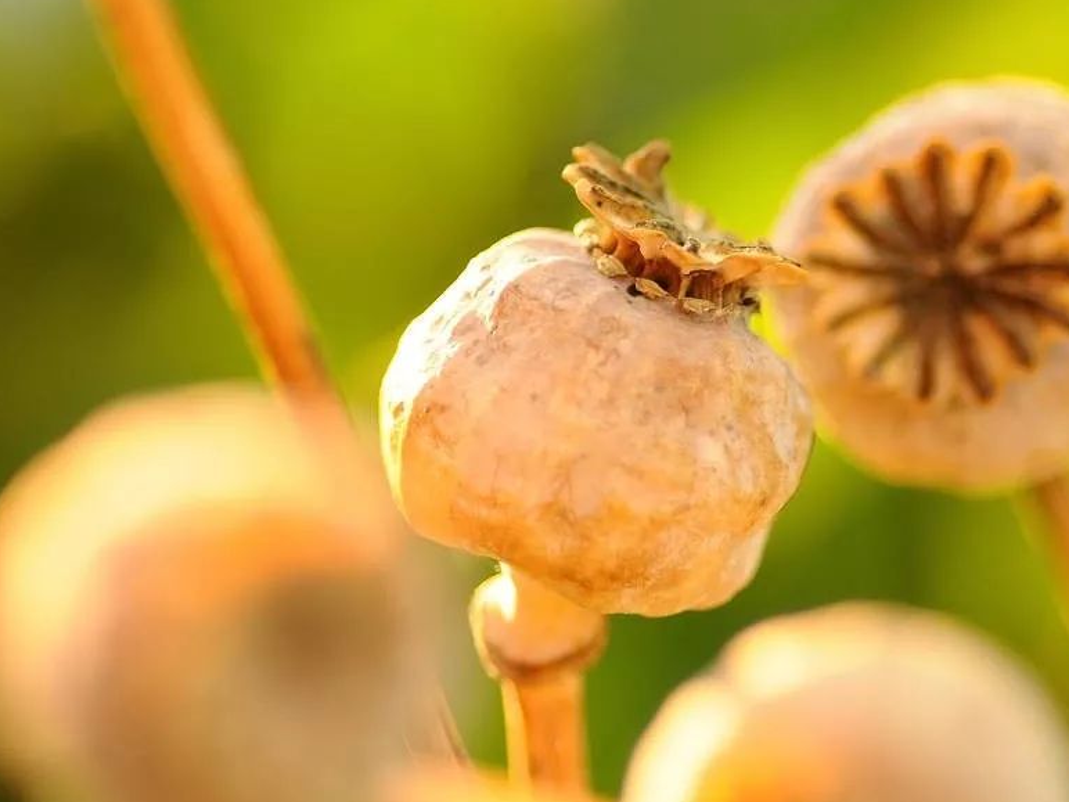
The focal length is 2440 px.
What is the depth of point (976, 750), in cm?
23.8
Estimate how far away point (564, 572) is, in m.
0.210
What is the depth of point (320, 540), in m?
0.201
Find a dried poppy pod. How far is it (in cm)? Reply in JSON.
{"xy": [603, 402], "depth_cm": 20.9}
